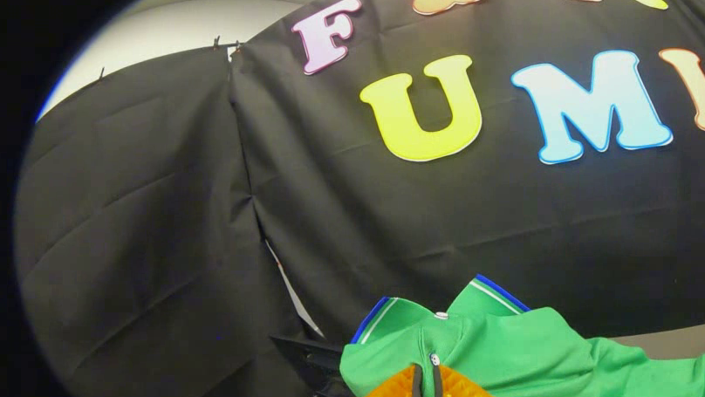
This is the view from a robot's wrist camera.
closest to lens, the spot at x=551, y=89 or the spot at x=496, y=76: the spot at x=551, y=89
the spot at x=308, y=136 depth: 884mm
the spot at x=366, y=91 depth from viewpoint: 800mm
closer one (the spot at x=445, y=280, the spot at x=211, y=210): the spot at x=445, y=280
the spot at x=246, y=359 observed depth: 770mm
